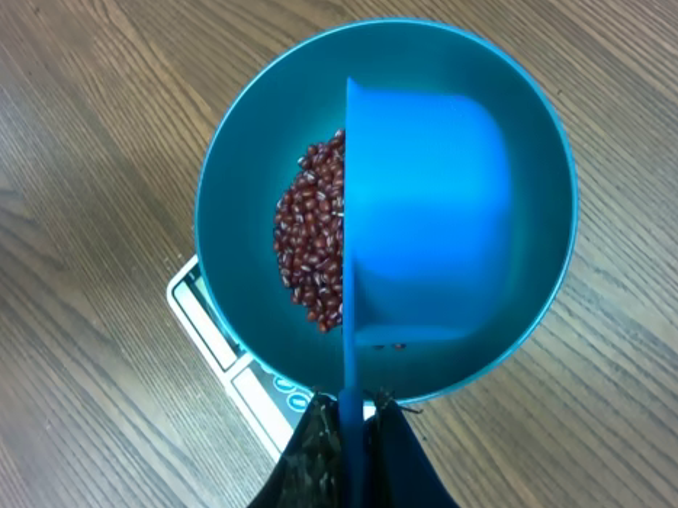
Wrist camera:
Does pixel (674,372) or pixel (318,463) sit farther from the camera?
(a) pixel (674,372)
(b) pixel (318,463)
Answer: (a) pixel (674,372)
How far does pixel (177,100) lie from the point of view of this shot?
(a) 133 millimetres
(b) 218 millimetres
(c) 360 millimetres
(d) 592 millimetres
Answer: (c) 360 millimetres
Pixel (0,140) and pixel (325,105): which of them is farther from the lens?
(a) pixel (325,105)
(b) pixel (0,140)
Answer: (b) pixel (0,140)
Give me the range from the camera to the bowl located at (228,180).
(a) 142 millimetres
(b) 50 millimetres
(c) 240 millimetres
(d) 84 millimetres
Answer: (c) 240 millimetres
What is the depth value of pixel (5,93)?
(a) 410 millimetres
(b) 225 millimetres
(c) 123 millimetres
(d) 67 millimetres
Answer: (a) 410 millimetres
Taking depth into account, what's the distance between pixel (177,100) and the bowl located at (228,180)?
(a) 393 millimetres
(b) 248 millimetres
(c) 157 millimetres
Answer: (c) 157 millimetres
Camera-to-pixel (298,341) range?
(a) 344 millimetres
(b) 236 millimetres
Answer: (b) 236 millimetres
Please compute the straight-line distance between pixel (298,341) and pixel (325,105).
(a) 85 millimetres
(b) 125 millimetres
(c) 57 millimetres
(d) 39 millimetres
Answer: (b) 125 millimetres
